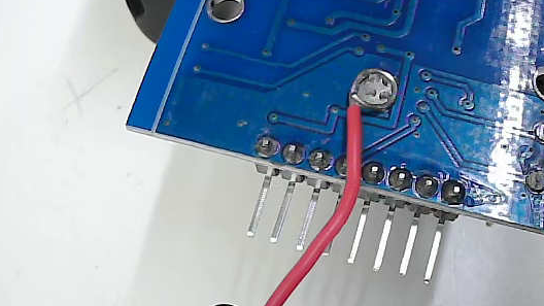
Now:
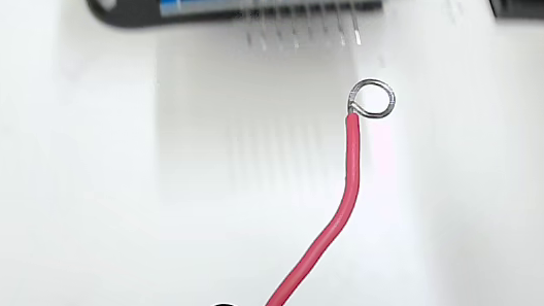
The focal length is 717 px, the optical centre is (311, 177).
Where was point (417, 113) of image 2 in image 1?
[496, 301]
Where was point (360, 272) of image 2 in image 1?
out of view
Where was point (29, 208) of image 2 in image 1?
out of view
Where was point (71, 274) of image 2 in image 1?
out of view
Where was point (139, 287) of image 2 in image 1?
out of view
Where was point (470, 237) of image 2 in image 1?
out of view
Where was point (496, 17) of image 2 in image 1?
out of view
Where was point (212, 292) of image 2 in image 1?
out of view
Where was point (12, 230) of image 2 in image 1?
out of view
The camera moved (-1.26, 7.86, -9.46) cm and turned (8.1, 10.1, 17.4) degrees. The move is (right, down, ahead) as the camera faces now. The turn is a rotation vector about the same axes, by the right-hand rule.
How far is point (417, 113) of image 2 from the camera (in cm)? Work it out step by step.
In image 1: (496, 301)
Lens distortion: too large to triangulate
Estimated depth ≈ 29.6 cm
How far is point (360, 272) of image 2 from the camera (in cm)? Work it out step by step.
In image 1: out of view, so can't triangulate
Estimated depth ≈ 26.7 cm
